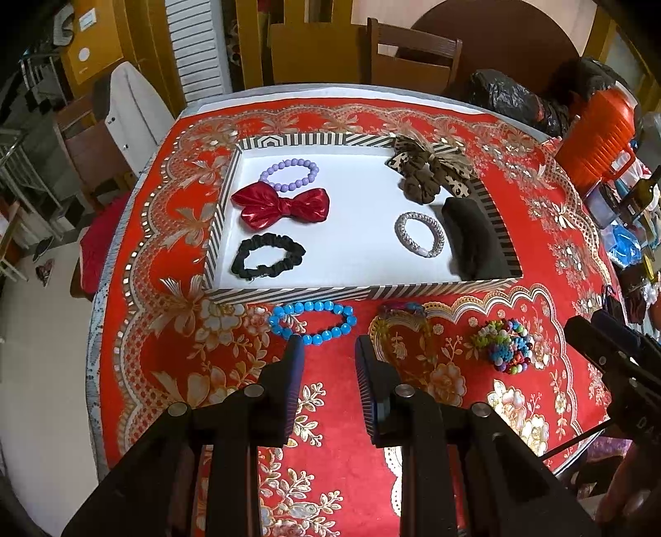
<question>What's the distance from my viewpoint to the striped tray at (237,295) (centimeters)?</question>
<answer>21.1 cm</answer>
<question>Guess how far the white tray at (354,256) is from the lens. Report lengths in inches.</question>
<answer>10.4 in</answer>
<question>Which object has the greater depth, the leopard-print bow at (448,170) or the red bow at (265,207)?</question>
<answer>The leopard-print bow</answer>
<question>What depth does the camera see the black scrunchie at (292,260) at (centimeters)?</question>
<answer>24.2 cm</answer>
